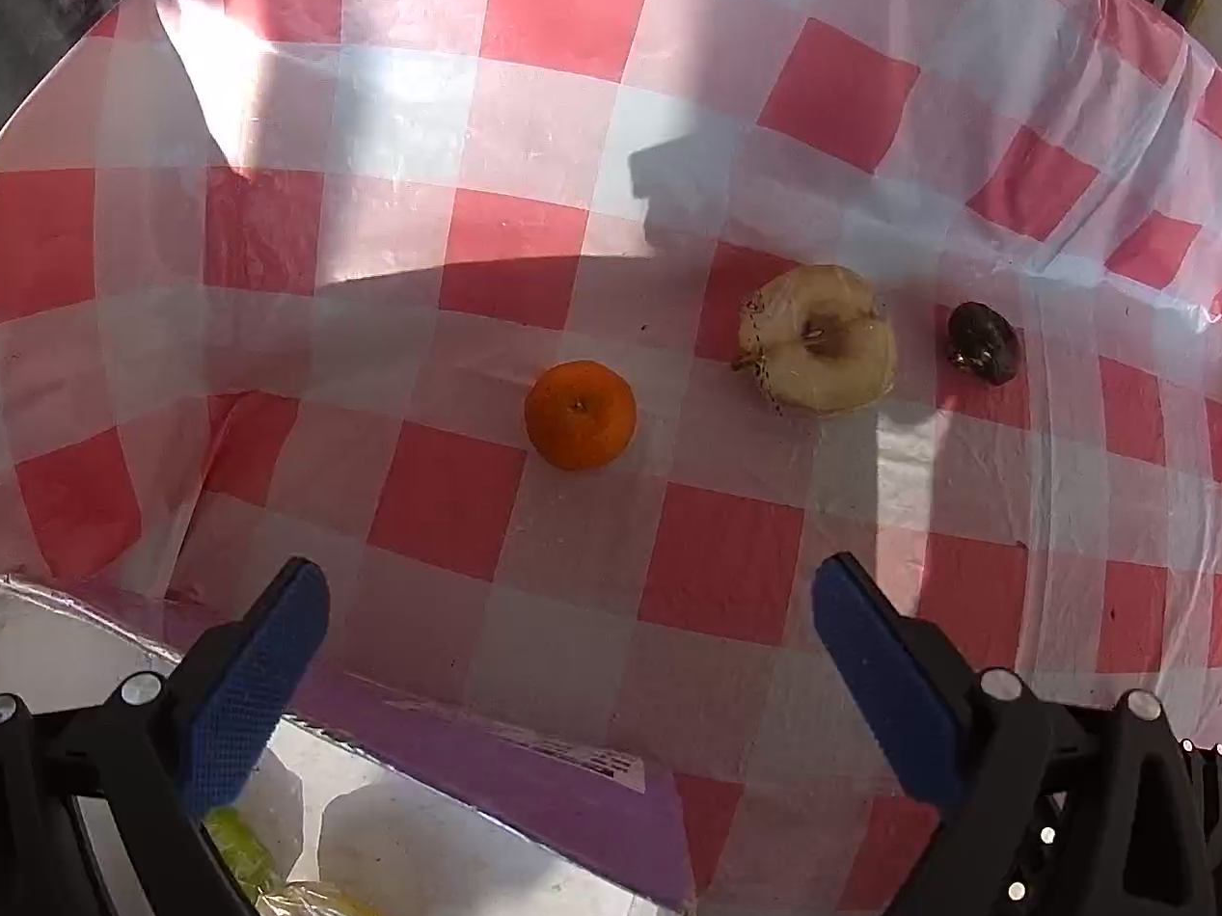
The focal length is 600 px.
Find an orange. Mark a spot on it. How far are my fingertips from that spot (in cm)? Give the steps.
Where the fingertips would meet: at (571, 553), depth ≈ 13.1 cm
Orange: at (577, 409), depth ≈ 21.2 cm
Forward = object depth - fingertip depth = 21.2 - 13.1 = 8.1 cm
Right of the fingertips ≈ 0.2 cm
Down from the fingertips ≈ -3.1 cm
Straight-line distance = sqrt(forward^2 + right^2 + down^2) = sqrt(8.1^2 + 0.2^2 + (-3.1)^2) = 8.7 cm
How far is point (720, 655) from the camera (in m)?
0.205
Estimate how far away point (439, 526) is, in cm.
23.3
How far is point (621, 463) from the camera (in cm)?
23.6
